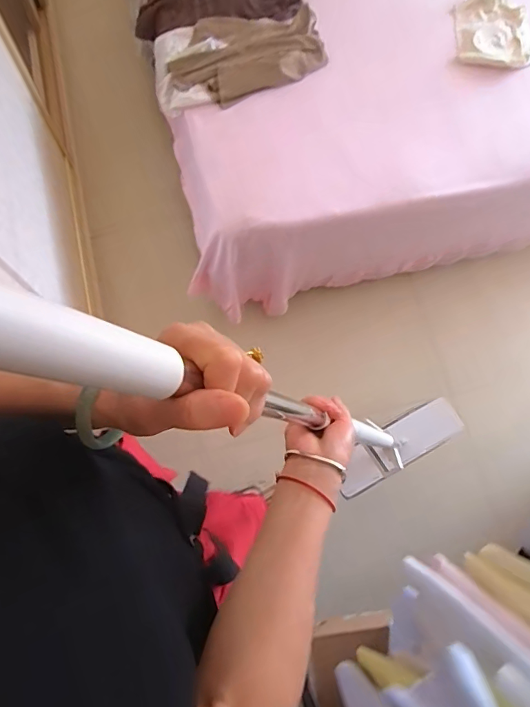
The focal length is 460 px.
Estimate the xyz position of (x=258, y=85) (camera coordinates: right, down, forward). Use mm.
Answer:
(-21, -684, 1178)

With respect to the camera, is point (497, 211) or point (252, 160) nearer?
point (252, 160)

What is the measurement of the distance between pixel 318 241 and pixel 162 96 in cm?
55.2

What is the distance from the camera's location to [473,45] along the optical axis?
1.251m

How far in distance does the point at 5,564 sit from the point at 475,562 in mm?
777

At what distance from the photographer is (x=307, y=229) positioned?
1.139 meters

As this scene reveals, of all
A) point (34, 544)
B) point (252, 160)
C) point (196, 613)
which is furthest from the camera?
point (252, 160)

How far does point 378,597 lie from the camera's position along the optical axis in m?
1.192

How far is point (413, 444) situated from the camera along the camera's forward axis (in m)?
1.210

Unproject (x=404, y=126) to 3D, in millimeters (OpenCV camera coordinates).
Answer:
(339, -561, 1171)

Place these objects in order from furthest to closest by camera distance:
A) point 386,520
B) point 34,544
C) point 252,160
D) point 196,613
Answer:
point 386,520 → point 252,160 → point 196,613 → point 34,544

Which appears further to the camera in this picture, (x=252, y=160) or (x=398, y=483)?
(x=398, y=483)

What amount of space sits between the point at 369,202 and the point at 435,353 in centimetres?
56.5

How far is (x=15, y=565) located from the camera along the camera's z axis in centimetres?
34.6

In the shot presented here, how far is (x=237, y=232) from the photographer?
110.3cm

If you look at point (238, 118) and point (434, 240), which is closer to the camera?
point (238, 118)

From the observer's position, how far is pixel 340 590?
123.1 cm

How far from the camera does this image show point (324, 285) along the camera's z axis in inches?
58.24

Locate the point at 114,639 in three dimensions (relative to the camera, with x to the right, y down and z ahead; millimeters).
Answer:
(-115, 216, 340)

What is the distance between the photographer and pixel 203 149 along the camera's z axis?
1137 millimetres

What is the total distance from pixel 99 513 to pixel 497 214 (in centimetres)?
128.9

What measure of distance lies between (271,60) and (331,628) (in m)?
1.384

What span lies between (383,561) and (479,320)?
806mm
